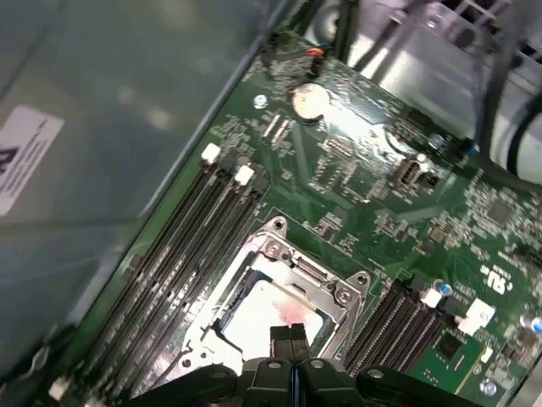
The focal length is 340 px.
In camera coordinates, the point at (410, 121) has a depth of 18.7 cm.
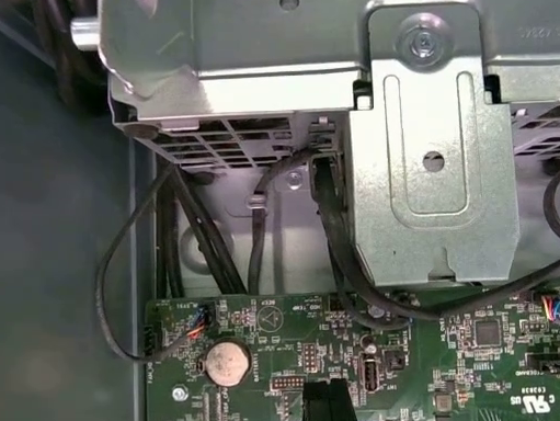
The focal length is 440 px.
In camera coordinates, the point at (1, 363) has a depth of 11.8 cm.
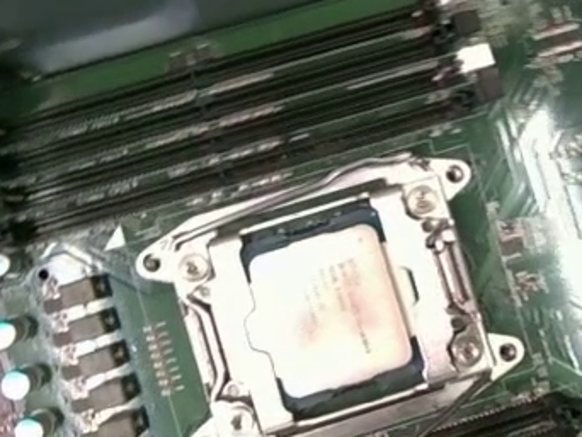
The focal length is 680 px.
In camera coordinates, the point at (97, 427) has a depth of 20.0 cm.
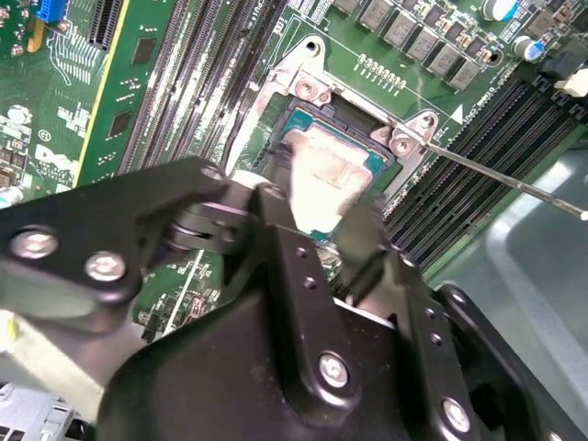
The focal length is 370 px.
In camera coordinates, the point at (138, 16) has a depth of 10.8 cm.
